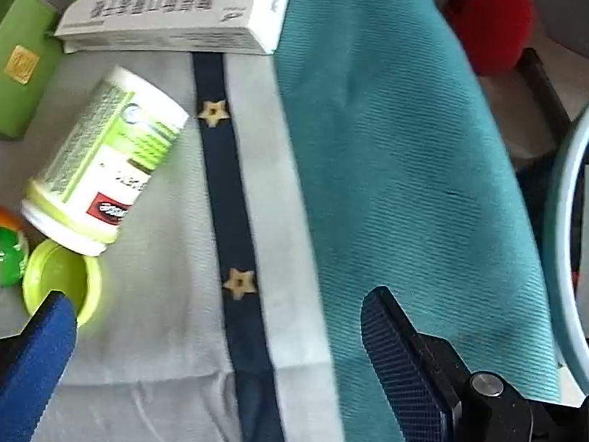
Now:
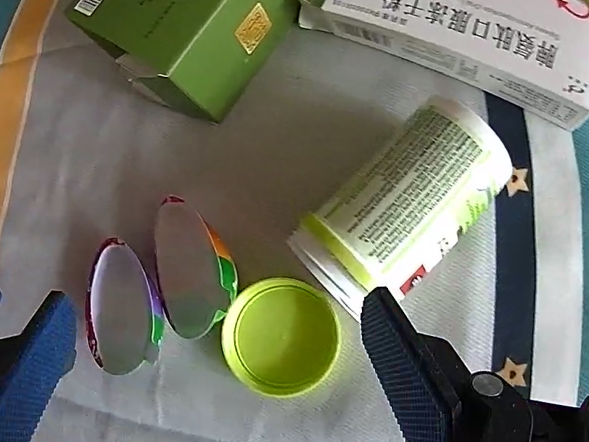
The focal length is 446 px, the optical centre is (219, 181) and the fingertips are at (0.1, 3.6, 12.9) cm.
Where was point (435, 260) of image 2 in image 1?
[129, 193]
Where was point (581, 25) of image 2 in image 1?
out of view
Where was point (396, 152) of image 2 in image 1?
[77, 117]
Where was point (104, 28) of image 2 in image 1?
out of view
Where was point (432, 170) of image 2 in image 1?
[89, 119]
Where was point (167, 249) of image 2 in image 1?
out of view
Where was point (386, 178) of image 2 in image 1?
[66, 136]
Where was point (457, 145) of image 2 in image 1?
[105, 95]
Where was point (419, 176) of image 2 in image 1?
[80, 126]
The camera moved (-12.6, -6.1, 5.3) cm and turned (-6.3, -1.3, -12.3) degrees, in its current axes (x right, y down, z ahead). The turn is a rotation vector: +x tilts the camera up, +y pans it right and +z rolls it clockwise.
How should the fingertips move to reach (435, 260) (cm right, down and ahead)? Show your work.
Match in image 1: (129, 193)
Lens distortion: too large to triangulate
Estimated depth ≈ 15.6 cm
Right of the camera ≈ 8.3 cm
Down from the camera ≈ 3.1 cm
Offset = (right, down, depth) - fingertips = (8.3, 3.1, 15.6) - (0.1, 3.6, 12.9) = (8.2, -0.5, 2.7) cm
Between the fingers? no
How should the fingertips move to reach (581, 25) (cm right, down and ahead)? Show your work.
Match in image 1: out of view, so can't triangulate
Estimated depth ≈ 14.9 cm
Right of the camera ≈ 17.1 cm
Down from the camera ≈ -7.4 cm
Offset = (right, down, depth) - fingertips = (17.1, -7.4, 14.9) - (0.1, 3.6, 12.9) = (17.0, -11.0, 2.0) cm
Between the fingers? no
